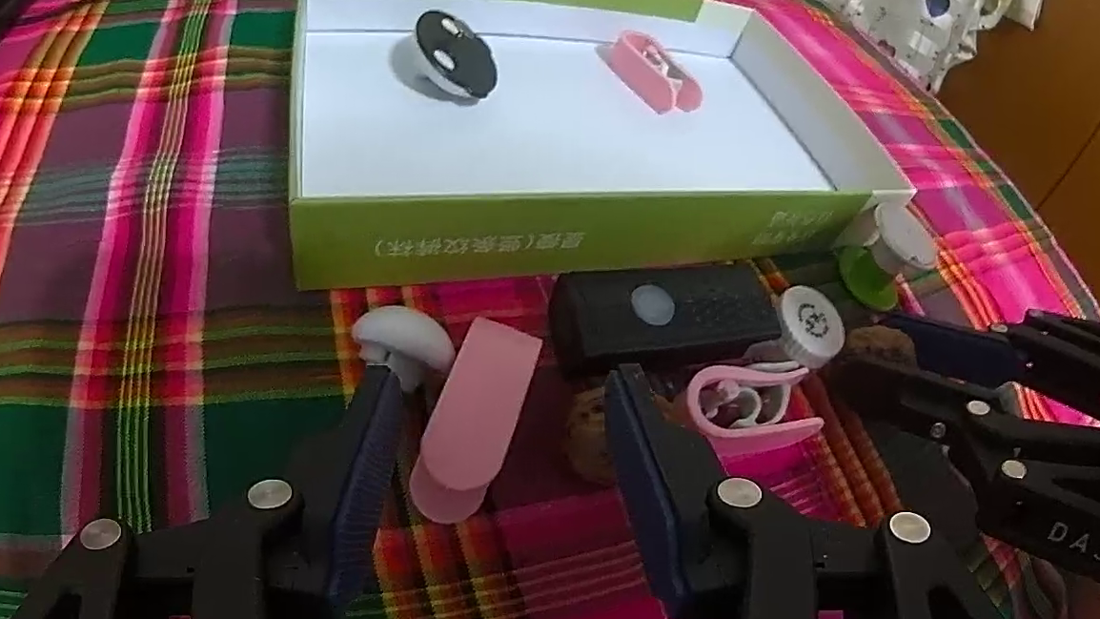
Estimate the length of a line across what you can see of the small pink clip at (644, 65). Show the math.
Real size ≈ 4.8 cm
Opposite edges: (618, 39), (690, 111)
Size in pixels = √((690 − 618)² + (111 − 39)²) = 102 px
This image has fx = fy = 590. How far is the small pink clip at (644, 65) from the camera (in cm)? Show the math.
Depth = focal length × real size / size in pixels = 590 × 4.8 / 102 = 27.8 cm
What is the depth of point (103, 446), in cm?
11.4
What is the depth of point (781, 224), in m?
0.192
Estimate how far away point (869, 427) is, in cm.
16.4
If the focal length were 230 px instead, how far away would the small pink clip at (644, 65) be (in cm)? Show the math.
Depth = focal length × real size / size in pixels = 230 × 4.8 / 102 = 10.8 cm
